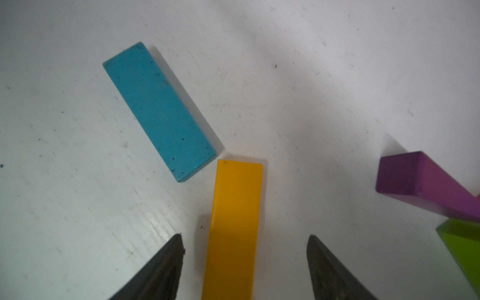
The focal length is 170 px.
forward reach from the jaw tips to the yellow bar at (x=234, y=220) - 10 millimeters
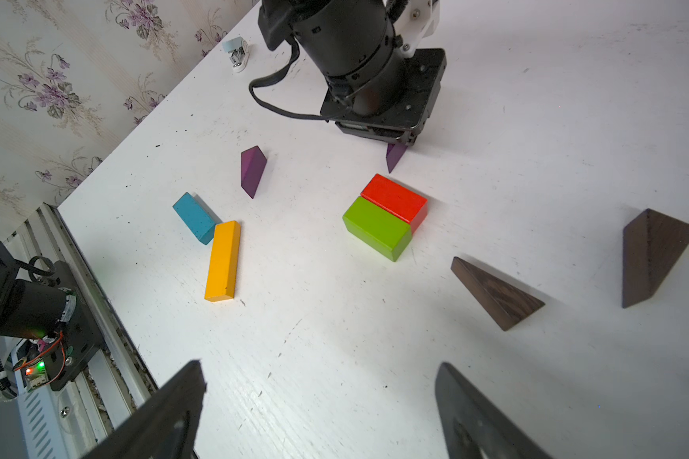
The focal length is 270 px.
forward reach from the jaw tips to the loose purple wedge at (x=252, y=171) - 291 millimeters
